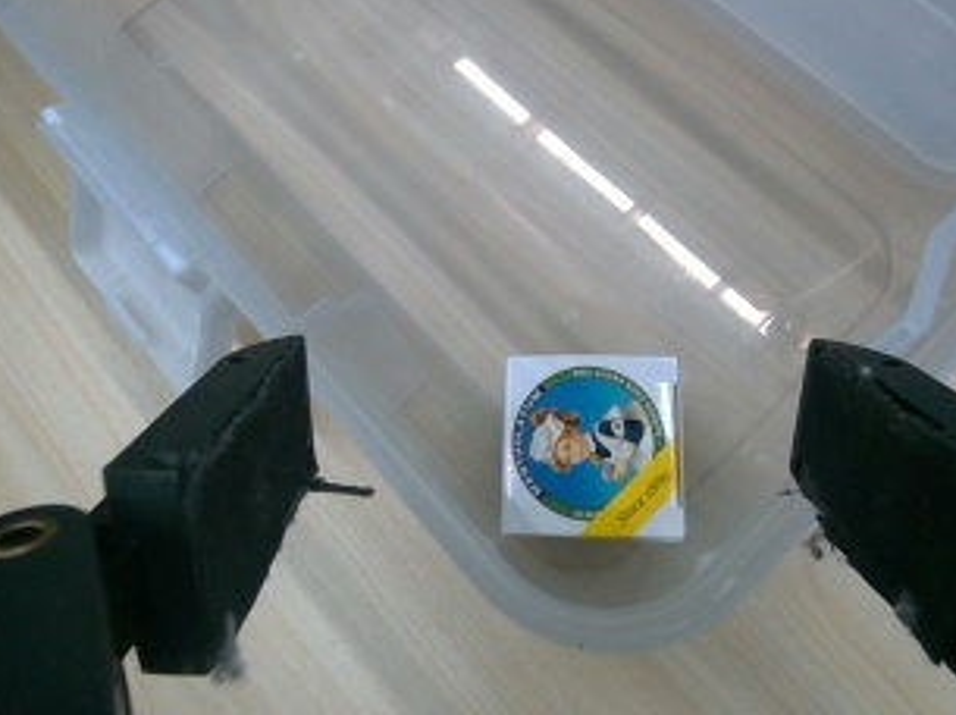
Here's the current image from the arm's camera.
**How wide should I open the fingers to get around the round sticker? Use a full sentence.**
The round sticker has a width of 3.7 cm.

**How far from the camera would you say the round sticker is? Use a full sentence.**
In camera coordinates, the round sticker has a depth of 17.1 cm.

